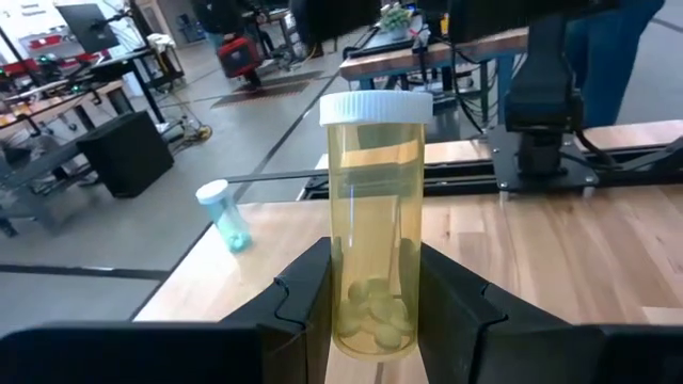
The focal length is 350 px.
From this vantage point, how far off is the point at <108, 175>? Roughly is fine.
113 inches.

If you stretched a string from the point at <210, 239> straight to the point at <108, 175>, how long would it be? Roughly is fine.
124 inches.

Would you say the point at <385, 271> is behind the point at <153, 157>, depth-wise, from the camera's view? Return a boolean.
False

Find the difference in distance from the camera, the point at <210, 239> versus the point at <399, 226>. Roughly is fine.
10 inches.

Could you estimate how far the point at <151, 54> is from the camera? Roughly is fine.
161 inches.

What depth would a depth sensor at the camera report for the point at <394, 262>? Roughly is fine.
3 inches.

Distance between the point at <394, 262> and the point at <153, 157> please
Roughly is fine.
139 inches.

